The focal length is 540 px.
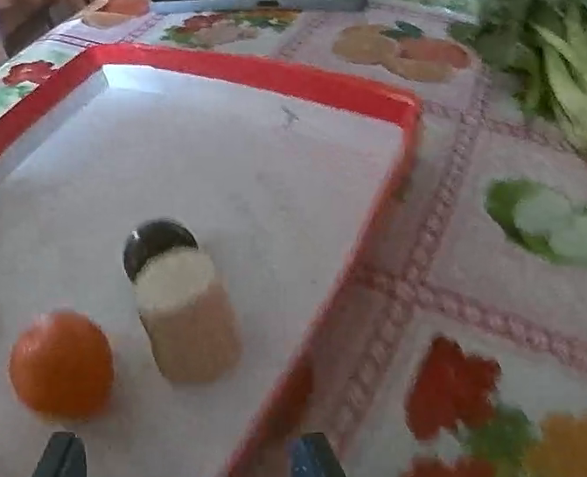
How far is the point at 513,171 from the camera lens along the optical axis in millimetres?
243

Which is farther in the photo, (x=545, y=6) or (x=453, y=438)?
(x=545, y=6)

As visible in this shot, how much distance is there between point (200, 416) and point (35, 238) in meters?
0.122

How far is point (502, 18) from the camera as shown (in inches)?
12.09

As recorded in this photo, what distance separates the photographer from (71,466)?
0.312ft

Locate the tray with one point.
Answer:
[275,416]

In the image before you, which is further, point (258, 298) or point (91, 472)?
point (258, 298)

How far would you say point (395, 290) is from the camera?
0.656 feet

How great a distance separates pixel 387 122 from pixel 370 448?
5.88 inches

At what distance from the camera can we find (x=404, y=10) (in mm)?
368

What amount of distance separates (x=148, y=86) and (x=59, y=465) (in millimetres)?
251

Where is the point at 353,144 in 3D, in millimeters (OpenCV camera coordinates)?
(30, -45, 255)

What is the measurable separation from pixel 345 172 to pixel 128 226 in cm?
10.0

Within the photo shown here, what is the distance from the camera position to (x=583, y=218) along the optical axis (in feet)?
0.726

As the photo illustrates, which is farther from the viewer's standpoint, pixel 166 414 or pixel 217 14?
pixel 217 14

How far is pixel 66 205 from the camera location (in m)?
0.240

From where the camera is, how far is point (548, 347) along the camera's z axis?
0.180 metres

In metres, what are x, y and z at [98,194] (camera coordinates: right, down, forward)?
(-0.092, -0.022, 0.244)
